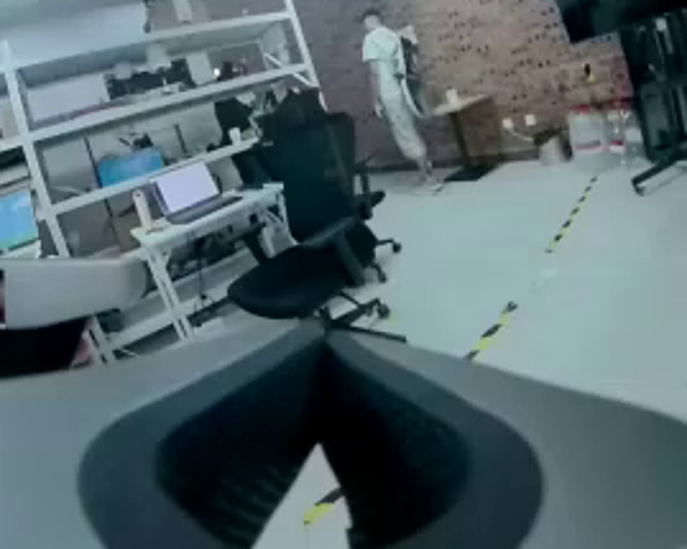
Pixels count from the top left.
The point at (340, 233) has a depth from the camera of 4.5ft.
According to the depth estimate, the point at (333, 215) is 5.4ft from the camera.
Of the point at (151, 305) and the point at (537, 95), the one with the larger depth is the point at (537, 95).
